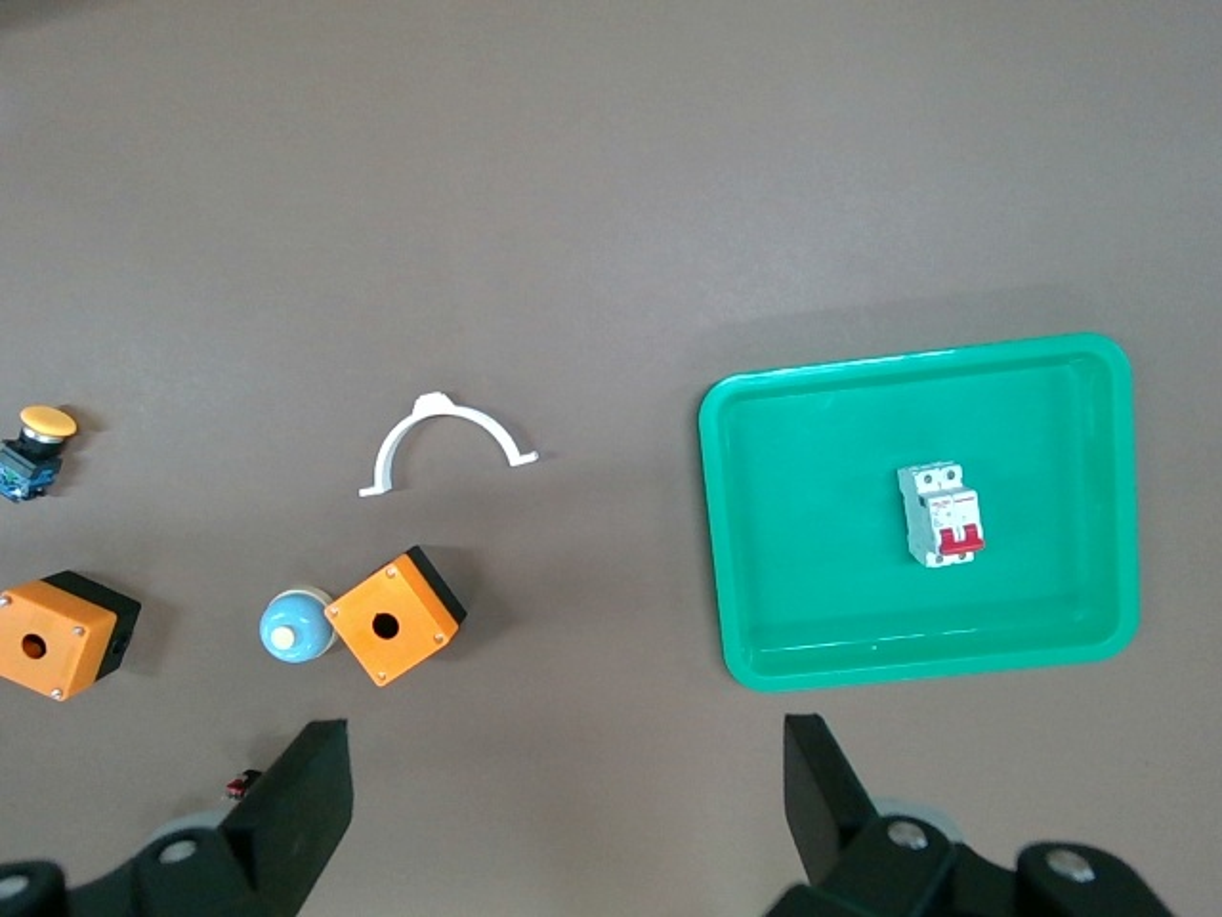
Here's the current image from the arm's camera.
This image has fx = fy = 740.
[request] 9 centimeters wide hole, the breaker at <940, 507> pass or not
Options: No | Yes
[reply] Yes
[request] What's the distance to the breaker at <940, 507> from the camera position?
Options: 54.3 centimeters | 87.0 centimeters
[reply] 54.3 centimeters
